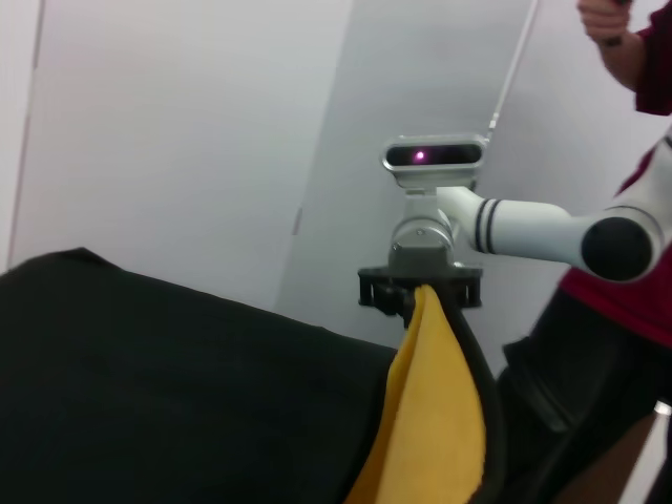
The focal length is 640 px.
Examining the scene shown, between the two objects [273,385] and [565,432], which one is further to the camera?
[565,432]

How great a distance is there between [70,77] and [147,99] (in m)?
0.099

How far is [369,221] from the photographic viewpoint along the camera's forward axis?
1.448 metres

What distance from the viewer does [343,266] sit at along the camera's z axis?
57.86 inches

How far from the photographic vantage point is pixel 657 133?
1.381 meters

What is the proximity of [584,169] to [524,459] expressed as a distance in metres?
0.721

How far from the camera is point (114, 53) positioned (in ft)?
2.734

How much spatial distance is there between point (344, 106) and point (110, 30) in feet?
2.149

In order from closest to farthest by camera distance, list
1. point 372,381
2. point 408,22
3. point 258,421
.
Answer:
point 258,421, point 372,381, point 408,22

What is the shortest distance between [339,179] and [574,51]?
1.814ft

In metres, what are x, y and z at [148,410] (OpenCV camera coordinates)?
(-0.182, 0.156, 0.648)

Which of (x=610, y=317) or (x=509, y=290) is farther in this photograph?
(x=509, y=290)

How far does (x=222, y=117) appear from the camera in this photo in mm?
860

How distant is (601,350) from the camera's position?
90.9 centimetres

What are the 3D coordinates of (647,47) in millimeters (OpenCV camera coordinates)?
(452, -295, 918)

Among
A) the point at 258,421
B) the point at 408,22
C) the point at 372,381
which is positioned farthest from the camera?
the point at 408,22

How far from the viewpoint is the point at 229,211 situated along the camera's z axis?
35.15 inches

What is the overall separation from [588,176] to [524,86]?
0.810ft

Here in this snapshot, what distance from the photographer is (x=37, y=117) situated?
2.783ft

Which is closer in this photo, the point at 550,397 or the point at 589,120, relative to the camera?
the point at 550,397

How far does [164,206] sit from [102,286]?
0.136 m

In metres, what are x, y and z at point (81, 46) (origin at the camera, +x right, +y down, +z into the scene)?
(-0.318, -0.268, 0.828)

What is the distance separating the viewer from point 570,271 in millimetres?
959
